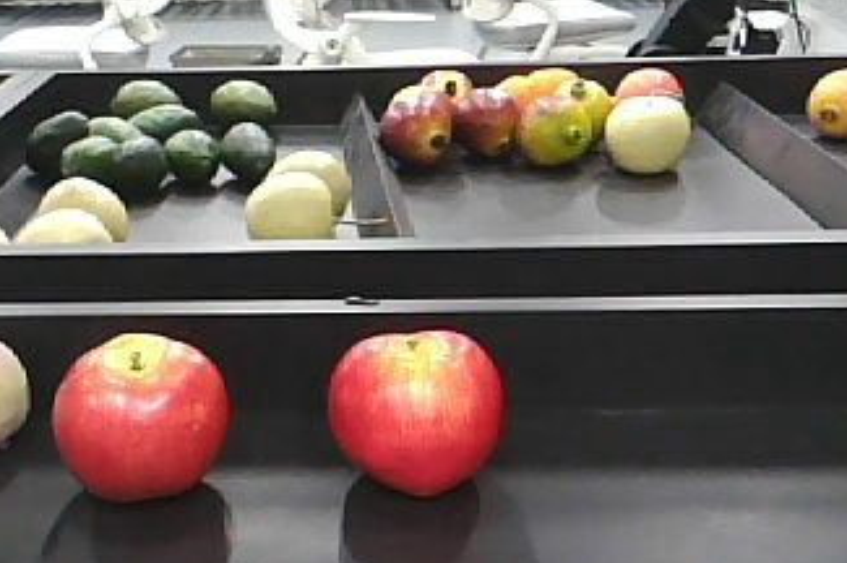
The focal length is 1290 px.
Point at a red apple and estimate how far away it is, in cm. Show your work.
Location: (139, 413)
Edge pixels: (111, 500), (166, 337)
Size in the image = √((166 − 111)² + (500 − 337)²) = 172 px
True size ≈ 9.7 cm
Depth = focal length × true size ÷ size in the image = 1290 × 9.7 ÷ 172 = 72.7 cm
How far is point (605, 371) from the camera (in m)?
0.822
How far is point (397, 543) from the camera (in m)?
0.686
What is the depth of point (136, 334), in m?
0.748
